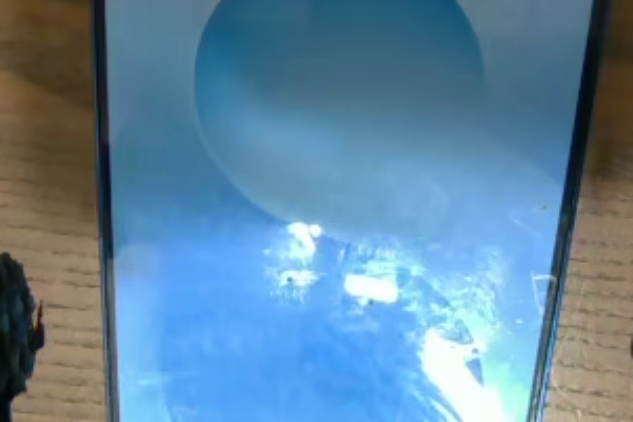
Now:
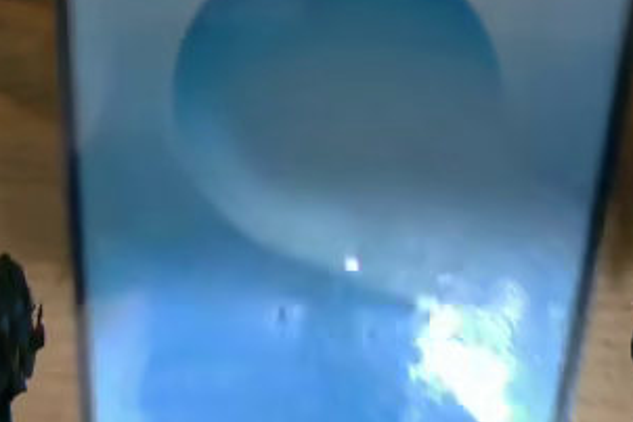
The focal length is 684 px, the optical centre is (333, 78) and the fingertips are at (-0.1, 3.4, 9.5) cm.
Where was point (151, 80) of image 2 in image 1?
[176, 70]
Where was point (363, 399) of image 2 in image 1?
[362, 362]
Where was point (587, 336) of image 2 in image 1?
[564, 303]
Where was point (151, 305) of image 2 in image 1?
[172, 274]
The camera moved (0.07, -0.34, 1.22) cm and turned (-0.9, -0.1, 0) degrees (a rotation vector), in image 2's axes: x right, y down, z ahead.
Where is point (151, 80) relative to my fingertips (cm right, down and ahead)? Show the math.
Match in image 1: (176, 70)
Lens distortion: small
Corrected for the turn = (176, 70) rotated by (0.9, 0.1, 0) degrees = (177, 59)
Disparity in x = 177 - 151 = 26 px
Pixels from centre = 177 - 333 = -156 px
Depth = (focal length × move right - pixels from centre × move ahead) / disparity = (684 × 0.07 - (-156) × 1.22) / 26 = (47.88 - (-190.32)) / 26 = 238.2 / 26 = 9.2 cm
Right of the camera = (x - centre x) × depth / focal length = (151 - 333) × 9.2 / 684 = -2.4 cm
Down from the camera = (y - centre y) × depth / focal length = (80 - 78) × 9.2 / 684 = 0.0 cm
Offset = (right, down, depth) - fingertips = (-2.4, 0.0, 9.2) - (-0.1, 3.4, 9.5) = (-2.3, -3.4, -0.3) cm
Between the fingers? no
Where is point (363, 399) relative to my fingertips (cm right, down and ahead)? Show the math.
Match in image 1: (362, 362)
Lens distortion: small
Corrected for the turn = (362, 362) rotated by (0.9, 0.1, 0) degrees = (363, 350)
Disparity in y = 350 - 399 = -49 px
Pixels from centre = 350 - 78 = 272 px
Depth = (focal length × move down - pixels from centre × move ahead) / disparity = (684 × (-0.34) - 272 × 1.22) / (-49) = (-232.56 - 331.84) / (-49) = -564.4 / (-49) = 11.5 cm
Right of the camera = (x - centre x) × depth / focal length = (363 - 333) × 11.5 / 684 = 0.5 cm
Down from the camera = (y - centre y) × depth / focal length = (399 - 78) × 11.5 / 684 = 5.4 cm
Offset = (right, down, depth) - fingertips = (0.5, 5.4, 11.5) - (-0.1, 3.4, 9.5) = (0.6, 2.0, 2.0) cm
Between the fingers? no
